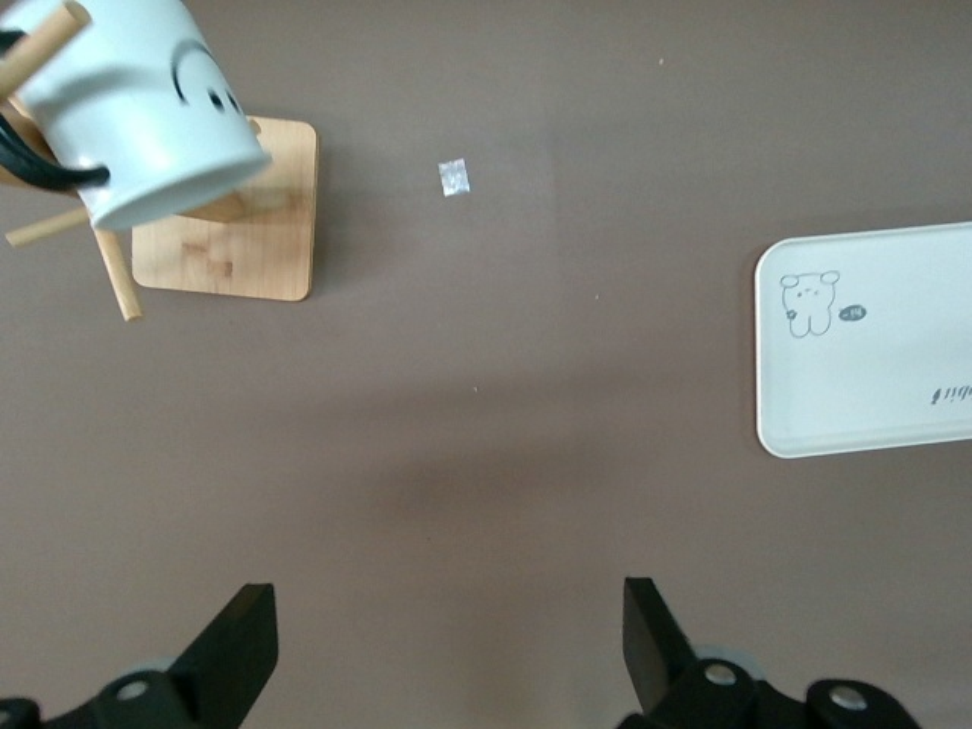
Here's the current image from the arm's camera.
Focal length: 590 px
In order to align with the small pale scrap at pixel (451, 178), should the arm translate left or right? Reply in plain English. Pretty sure it's left.
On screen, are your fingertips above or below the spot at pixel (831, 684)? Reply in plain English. In the image, the fingertips are above the spot at pixel (831, 684).
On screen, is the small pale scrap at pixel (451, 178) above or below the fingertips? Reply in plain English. In the image, the small pale scrap at pixel (451, 178) is above the fingertips.
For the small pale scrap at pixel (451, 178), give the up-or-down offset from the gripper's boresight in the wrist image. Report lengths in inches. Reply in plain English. I'd say 8.1 inches up.
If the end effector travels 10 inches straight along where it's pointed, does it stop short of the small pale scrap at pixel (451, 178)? Yes
